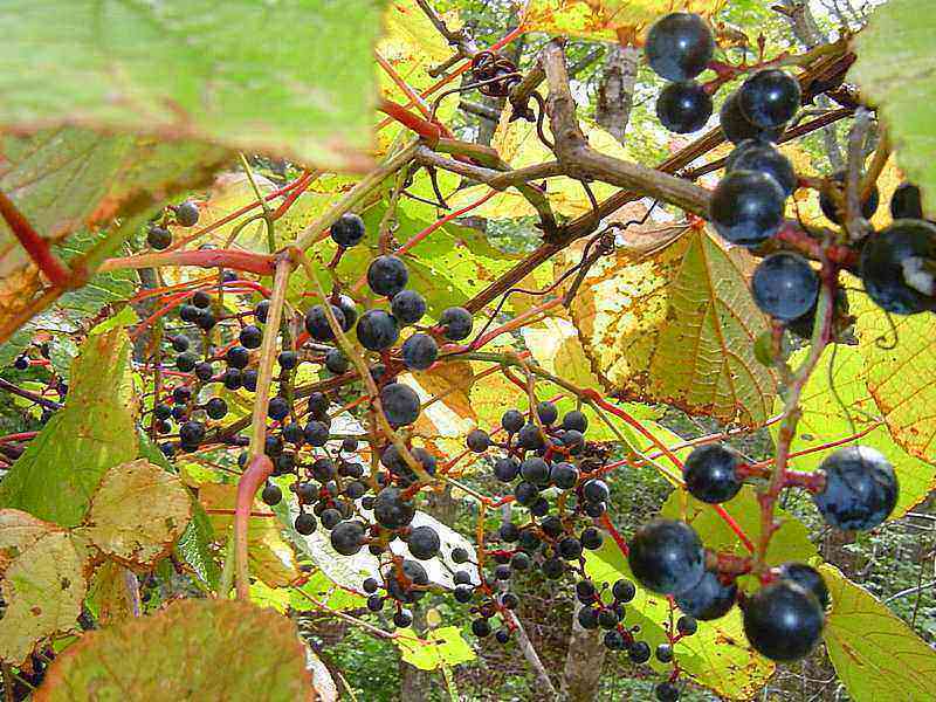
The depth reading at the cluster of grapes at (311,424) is 28 cm.
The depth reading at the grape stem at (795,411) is 16 cm.
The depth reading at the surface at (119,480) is 24 cm.
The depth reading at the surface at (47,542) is 24 cm.
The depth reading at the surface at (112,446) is 26 cm.
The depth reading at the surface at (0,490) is 27 cm.
